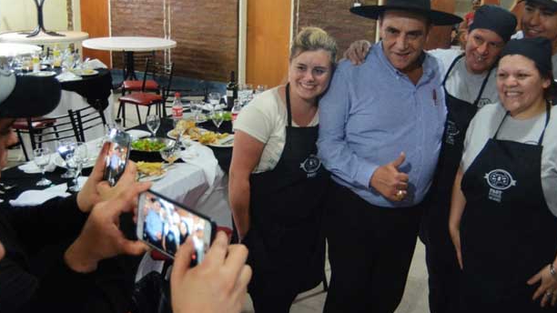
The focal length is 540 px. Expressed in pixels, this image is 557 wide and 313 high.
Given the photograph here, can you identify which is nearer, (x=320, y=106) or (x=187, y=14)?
(x=320, y=106)

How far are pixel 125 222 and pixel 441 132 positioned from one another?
1.44 metres

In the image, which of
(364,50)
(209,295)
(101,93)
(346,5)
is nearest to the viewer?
(209,295)

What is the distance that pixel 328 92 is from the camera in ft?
7.34

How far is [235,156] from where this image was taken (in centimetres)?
222

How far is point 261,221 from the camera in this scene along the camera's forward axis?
2275mm

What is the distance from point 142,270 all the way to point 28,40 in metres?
6.19

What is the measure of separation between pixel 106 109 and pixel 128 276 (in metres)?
4.83

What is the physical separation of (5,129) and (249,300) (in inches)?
93.9

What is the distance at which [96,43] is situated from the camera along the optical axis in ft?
25.5

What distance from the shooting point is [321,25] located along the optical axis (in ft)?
24.9

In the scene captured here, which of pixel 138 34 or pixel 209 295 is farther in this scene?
pixel 138 34

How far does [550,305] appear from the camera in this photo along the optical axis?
2.06m

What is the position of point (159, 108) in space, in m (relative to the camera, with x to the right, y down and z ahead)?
(-1.44, -0.58, 6.64)

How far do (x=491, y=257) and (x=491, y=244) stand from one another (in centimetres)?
6

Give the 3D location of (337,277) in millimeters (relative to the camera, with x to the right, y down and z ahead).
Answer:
(251, 520, 2301)

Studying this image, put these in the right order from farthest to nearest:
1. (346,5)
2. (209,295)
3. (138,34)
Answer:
(138,34) → (346,5) → (209,295)

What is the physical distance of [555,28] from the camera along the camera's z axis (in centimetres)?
260

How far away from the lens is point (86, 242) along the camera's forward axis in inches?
48.2

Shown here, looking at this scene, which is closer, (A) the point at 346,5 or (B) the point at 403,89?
(B) the point at 403,89

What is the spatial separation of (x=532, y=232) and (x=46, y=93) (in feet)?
5.63

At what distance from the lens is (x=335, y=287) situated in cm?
231

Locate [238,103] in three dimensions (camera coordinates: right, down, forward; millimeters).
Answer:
(-313, -422, 4317)
